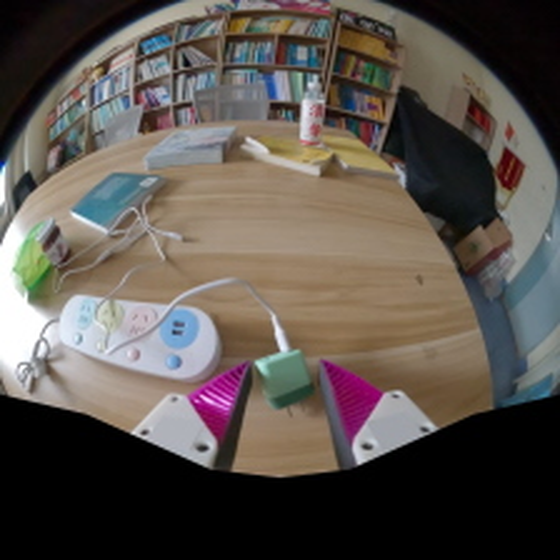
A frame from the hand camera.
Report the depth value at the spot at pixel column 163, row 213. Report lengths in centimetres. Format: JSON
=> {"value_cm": 33.0}
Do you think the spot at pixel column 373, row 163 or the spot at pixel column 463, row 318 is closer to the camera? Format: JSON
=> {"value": "spot at pixel column 463, row 318"}
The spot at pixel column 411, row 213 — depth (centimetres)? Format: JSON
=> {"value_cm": 40.5}
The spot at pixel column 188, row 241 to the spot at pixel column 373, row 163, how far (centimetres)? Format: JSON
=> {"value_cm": 52.1}
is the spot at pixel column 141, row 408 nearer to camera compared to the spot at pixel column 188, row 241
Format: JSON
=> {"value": true}
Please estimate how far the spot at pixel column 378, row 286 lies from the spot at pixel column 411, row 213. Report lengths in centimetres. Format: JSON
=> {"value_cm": 25.4}
